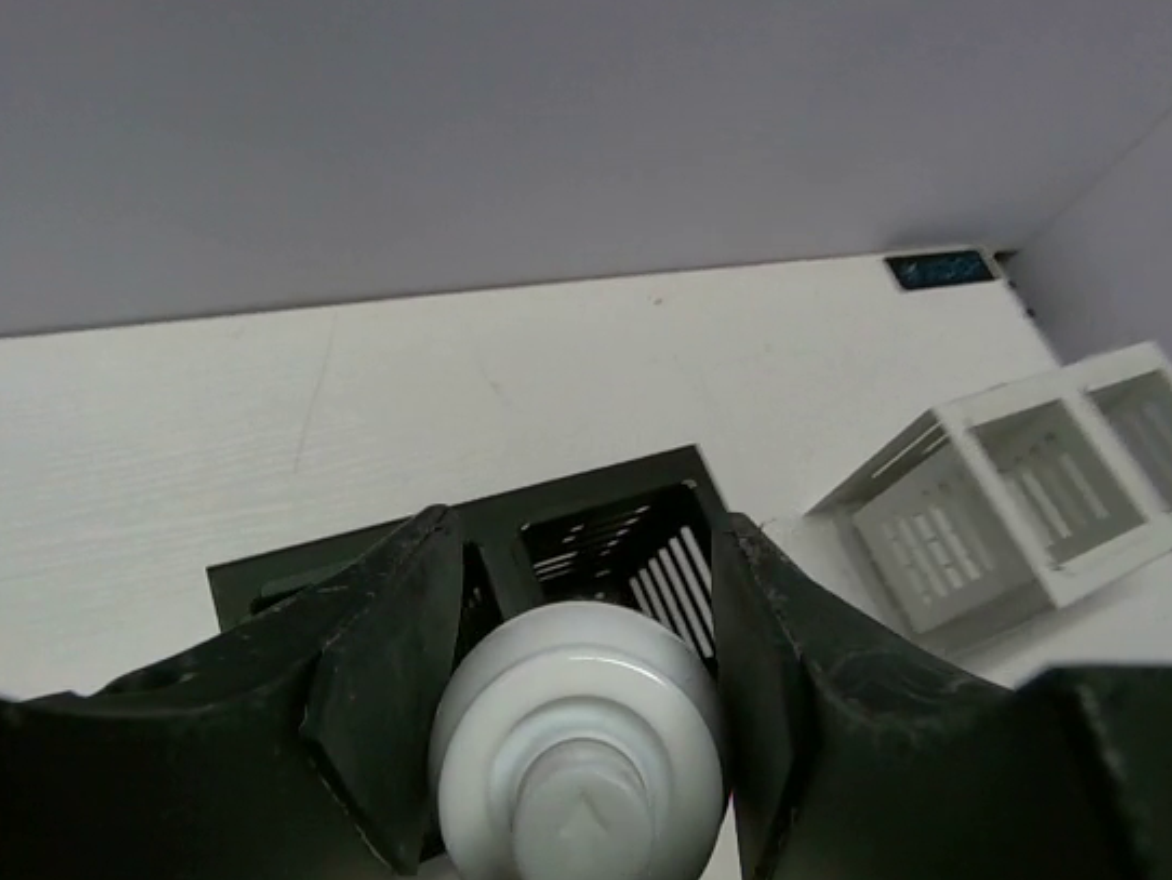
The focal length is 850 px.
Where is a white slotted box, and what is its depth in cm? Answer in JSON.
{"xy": [1034, 489], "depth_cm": 46.7}
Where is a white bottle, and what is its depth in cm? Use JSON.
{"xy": [578, 734], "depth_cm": 9.9}
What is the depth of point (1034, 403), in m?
0.432
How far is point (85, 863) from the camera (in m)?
0.049
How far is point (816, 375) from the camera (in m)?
0.574
